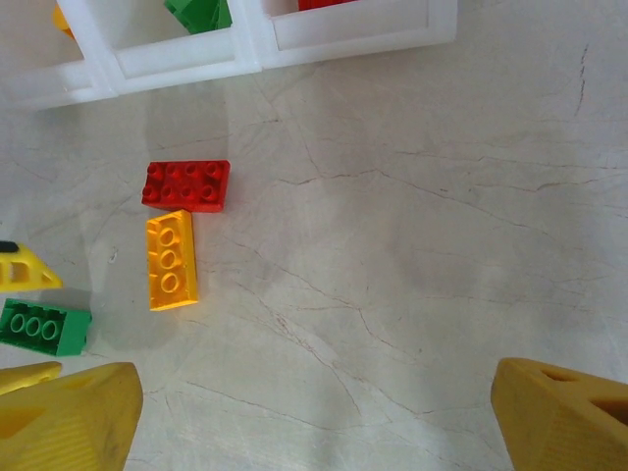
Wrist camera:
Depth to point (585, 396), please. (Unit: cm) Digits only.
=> 7.0
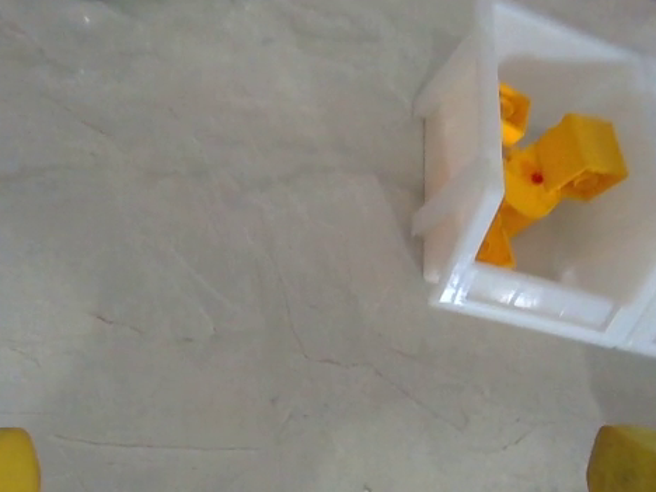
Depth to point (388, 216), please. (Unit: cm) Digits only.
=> 33.1
